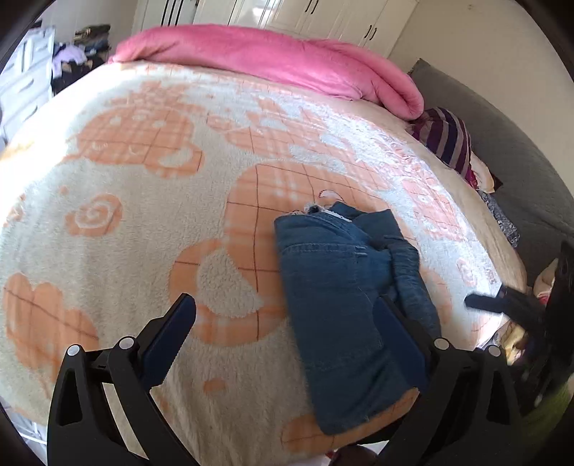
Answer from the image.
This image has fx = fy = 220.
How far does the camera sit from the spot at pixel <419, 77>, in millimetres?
Close to 1383 millimetres.
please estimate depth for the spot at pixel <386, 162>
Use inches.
About 18.7 inches from the camera.
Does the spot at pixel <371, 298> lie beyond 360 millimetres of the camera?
no
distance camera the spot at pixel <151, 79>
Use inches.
It's roughly 15.0 inches from the lens.
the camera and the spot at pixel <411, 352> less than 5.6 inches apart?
yes
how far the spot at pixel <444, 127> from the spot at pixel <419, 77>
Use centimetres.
Around 114.8 centimetres.
